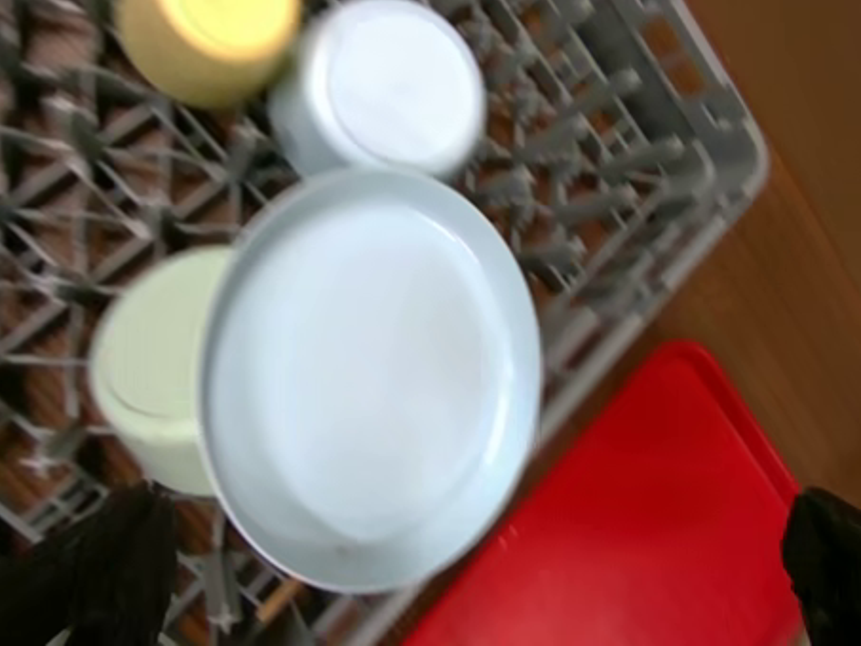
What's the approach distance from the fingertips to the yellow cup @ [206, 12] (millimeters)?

205 millimeters

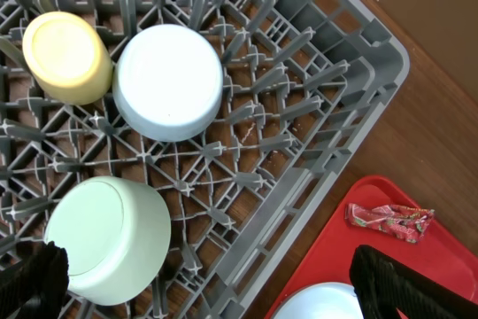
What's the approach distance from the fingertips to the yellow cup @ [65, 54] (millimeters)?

163 millimeters

